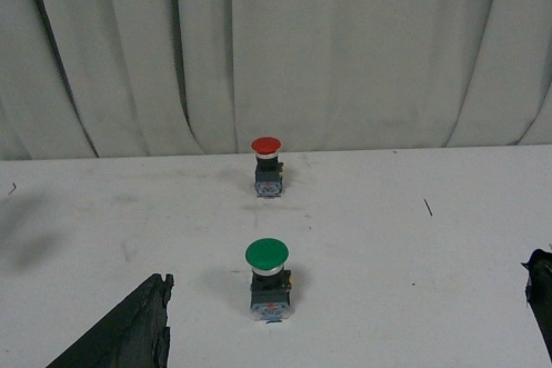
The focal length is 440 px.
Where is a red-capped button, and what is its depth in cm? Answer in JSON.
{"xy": [266, 146], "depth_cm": 57.5}
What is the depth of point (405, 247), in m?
0.510
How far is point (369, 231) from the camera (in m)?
0.538
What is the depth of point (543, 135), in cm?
69.8
